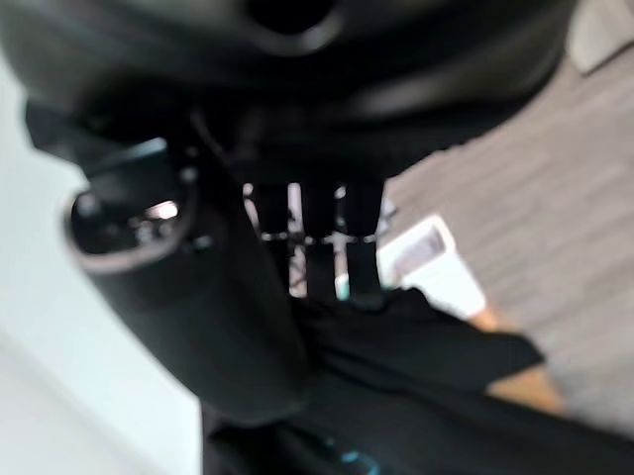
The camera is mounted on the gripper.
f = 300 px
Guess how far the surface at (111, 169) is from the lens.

62 millimetres.

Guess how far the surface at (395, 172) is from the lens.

92 millimetres.

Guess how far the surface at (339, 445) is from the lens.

108 millimetres.

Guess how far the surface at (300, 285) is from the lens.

143 millimetres.

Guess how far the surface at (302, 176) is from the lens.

85 millimetres.

